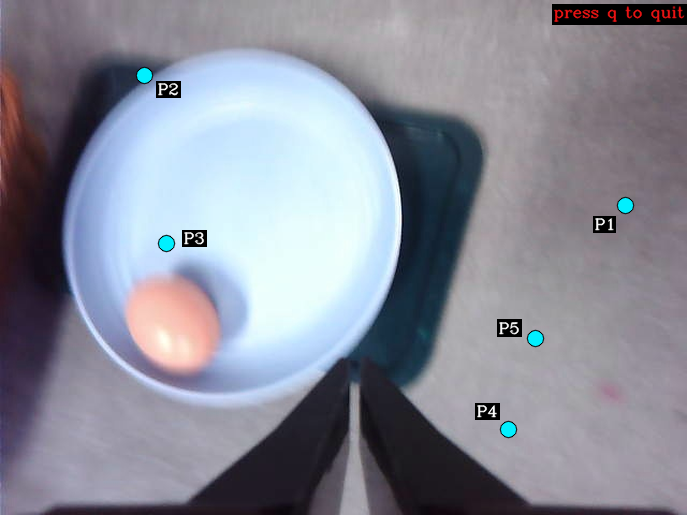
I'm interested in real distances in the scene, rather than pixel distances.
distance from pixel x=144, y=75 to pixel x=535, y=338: 289 millimeters
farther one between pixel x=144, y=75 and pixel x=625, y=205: pixel x=144, y=75
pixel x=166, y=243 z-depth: 299 millimeters
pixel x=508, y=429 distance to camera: 265 millimeters
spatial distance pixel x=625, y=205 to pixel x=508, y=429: 137 millimeters
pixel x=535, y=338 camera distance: 267 millimeters
